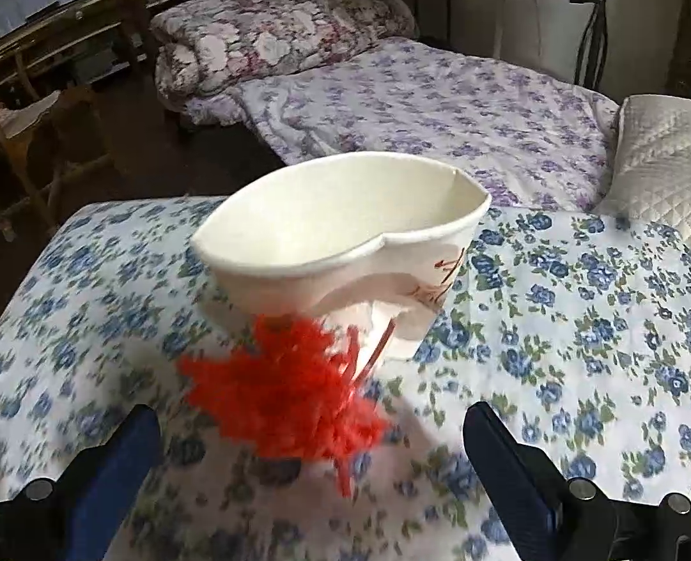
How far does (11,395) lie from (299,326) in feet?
0.63

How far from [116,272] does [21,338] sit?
0.08 m

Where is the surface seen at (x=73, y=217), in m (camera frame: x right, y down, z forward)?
(-0.225, -0.056, 0.270)

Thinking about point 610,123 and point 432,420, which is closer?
point 432,420

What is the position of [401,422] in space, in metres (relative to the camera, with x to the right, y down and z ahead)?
(0.023, 0.057, 0.152)

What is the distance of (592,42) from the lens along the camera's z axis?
81.2 cm

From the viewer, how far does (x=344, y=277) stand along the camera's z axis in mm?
111

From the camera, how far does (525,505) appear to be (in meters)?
0.07

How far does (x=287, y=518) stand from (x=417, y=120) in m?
0.73

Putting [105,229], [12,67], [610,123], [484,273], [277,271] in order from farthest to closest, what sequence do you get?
[12,67] → [610,123] → [105,229] → [484,273] → [277,271]

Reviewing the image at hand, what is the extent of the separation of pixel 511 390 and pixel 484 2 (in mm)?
1543

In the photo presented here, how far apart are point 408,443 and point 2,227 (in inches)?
66.39

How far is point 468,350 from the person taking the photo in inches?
6.80

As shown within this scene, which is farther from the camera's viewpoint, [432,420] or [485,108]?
[485,108]

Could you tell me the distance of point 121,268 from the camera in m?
0.22

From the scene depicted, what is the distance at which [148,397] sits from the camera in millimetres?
163

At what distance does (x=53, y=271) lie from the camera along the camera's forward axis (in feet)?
0.74

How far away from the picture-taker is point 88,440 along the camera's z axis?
0.480ft

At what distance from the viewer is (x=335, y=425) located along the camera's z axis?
113mm

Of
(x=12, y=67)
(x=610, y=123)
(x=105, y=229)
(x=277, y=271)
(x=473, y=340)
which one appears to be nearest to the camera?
(x=277, y=271)

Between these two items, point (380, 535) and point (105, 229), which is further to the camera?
point (105, 229)

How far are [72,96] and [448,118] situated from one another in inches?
46.14

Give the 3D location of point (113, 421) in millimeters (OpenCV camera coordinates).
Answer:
(-108, 66, 154)
